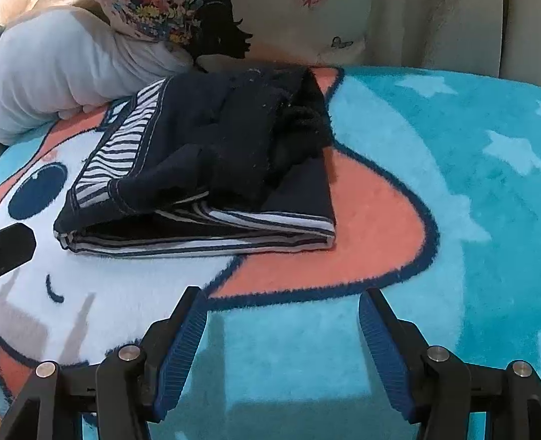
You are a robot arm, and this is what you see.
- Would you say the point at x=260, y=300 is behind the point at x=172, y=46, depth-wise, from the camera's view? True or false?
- false
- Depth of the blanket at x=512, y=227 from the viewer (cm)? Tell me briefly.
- 14.3 centimetres.
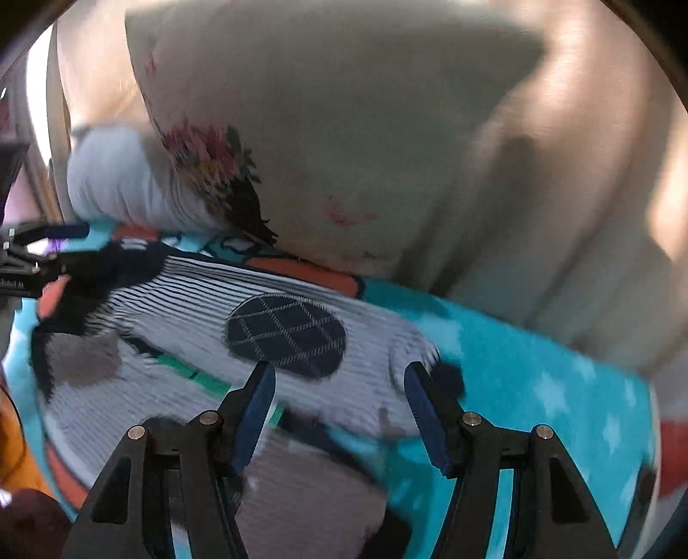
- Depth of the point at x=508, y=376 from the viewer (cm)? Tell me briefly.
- 20.9 centimetres.
